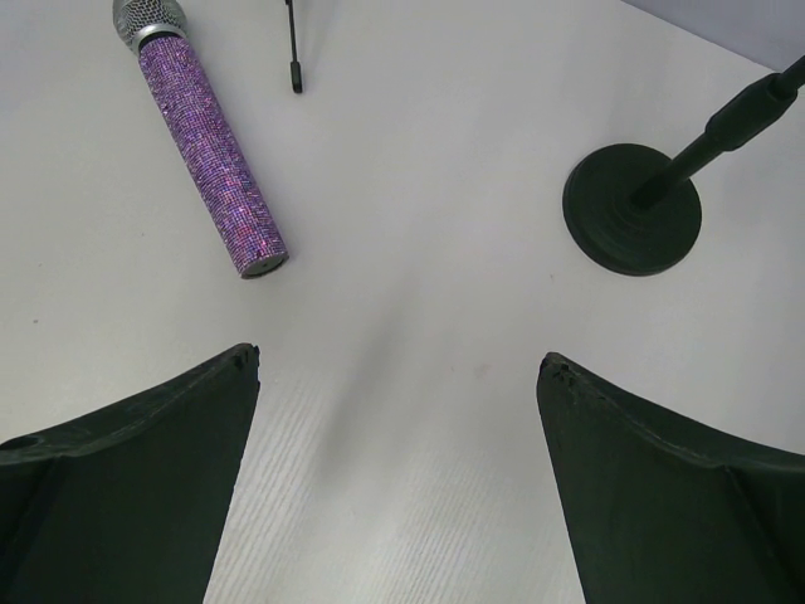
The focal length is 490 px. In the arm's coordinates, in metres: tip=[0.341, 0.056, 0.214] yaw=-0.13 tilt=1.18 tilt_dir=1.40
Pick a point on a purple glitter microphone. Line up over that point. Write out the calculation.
Purple glitter microphone: at (152, 25)
Spot straight below the gripper: (374, 413)
Error right in the image ≈ -0.166 m
Error up in the image ≈ 0.262 m
Image right, in the arm's axes = (cos(yaw), sin(yaw)) = (cos(-0.13), sin(-0.13)) = (0.992, -0.130)
Image up, in the arm's axes = (-sin(yaw), cos(yaw)) = (0.130, 0.992)
Move = error right × image right + error up × image up = -0.166 × (0.992, -0.130) + 0.262 × (0.130, 0.992) = (-0.131, 0.281) m
Goal = tip + move = (0.341, 0.056) + (-0.131, 0.281) = (0.210, 0.337) m
Length of the move = √((-0.131)² + 0.281²) = 0.310 m
Lined up before the move (within 0.02 m)? 0.310 ≥ 0.02, so no
